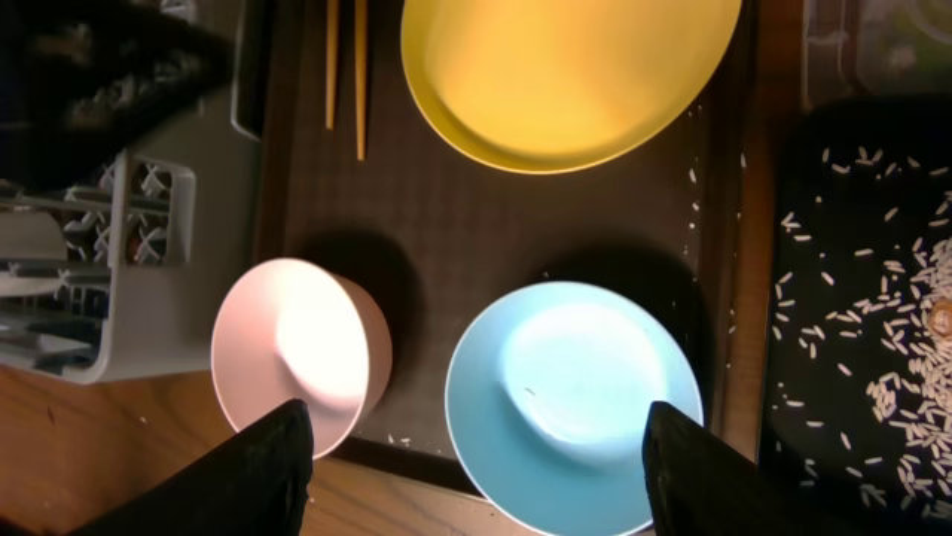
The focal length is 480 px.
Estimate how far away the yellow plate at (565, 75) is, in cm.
26.5
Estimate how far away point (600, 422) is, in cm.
26.1
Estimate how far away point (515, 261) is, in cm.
28.3
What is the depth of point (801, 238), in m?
0.232
